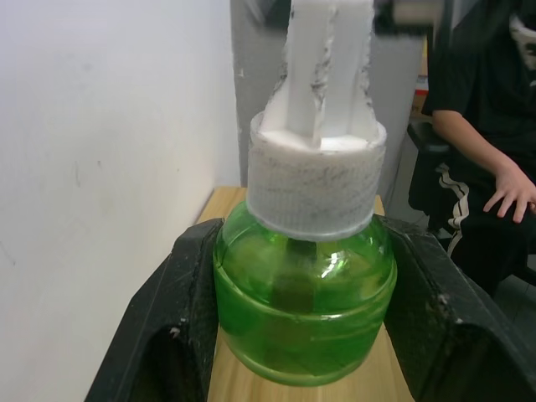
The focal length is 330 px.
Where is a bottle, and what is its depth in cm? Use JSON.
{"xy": [306, 293], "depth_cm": 6.4}
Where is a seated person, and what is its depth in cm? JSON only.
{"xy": [486, 160], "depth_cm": 87.4}
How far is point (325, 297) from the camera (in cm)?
6.5
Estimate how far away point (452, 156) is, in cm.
94.5
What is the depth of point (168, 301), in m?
0.061
